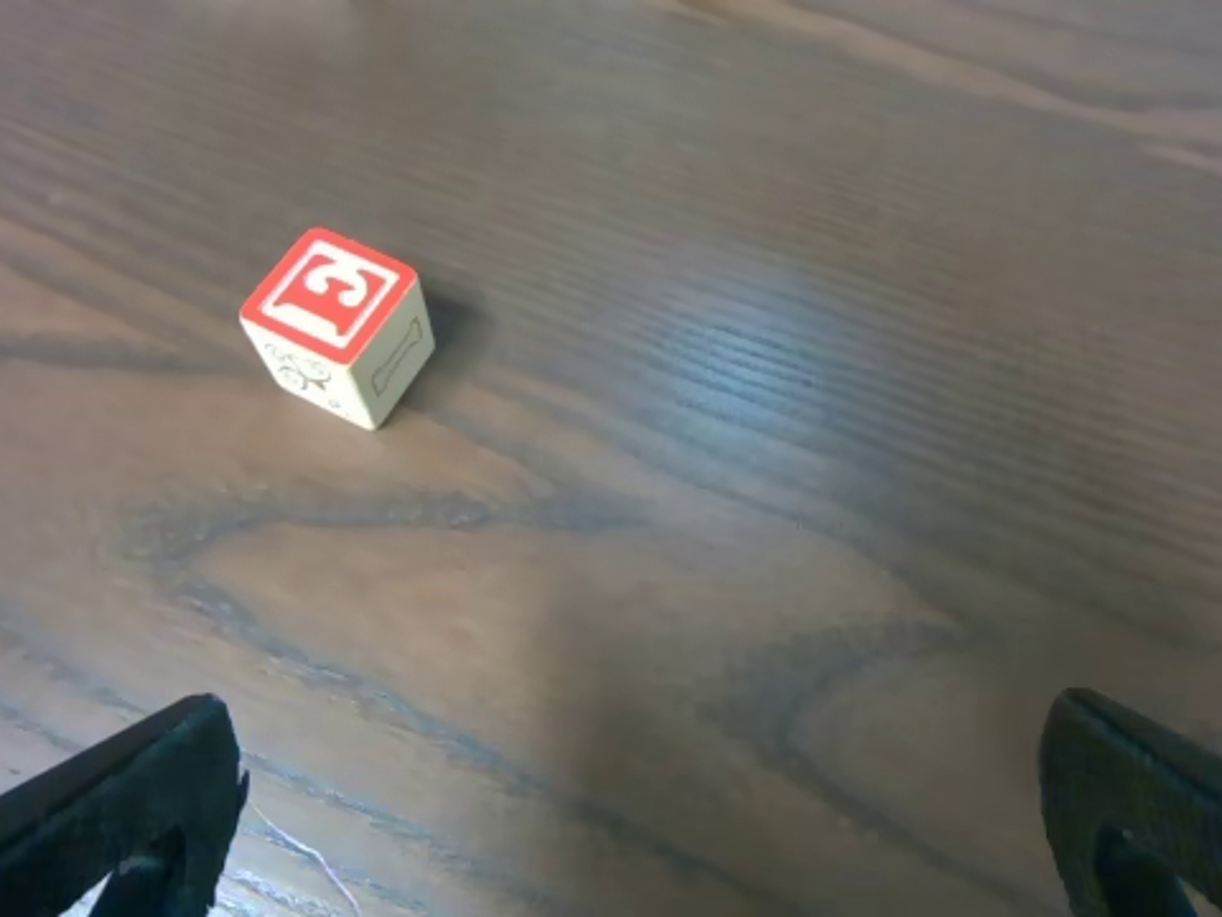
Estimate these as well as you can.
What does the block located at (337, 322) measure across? approx. 0.039 m
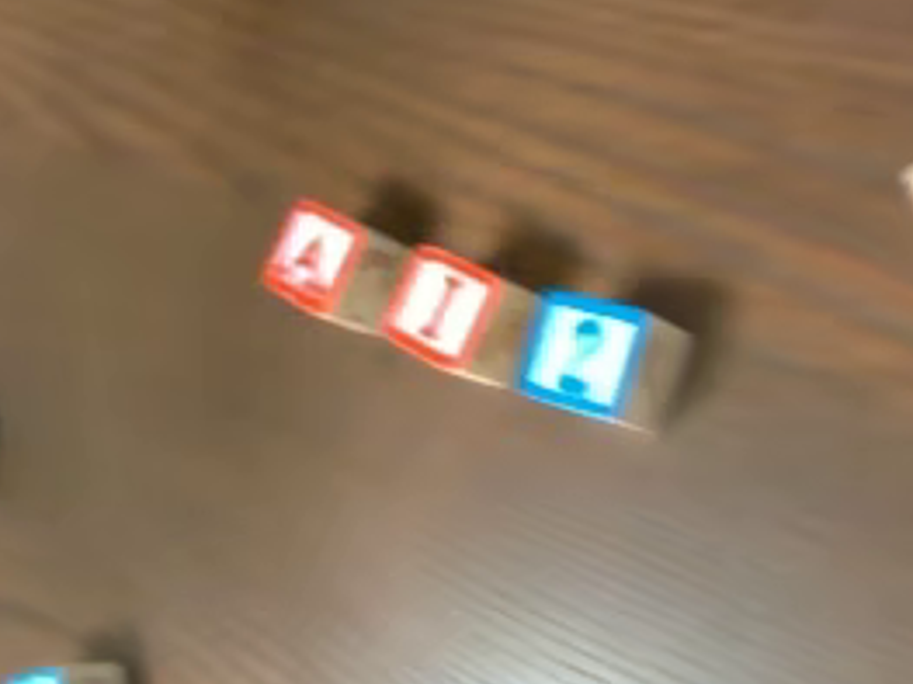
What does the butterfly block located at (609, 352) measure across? approx. 0.030 m
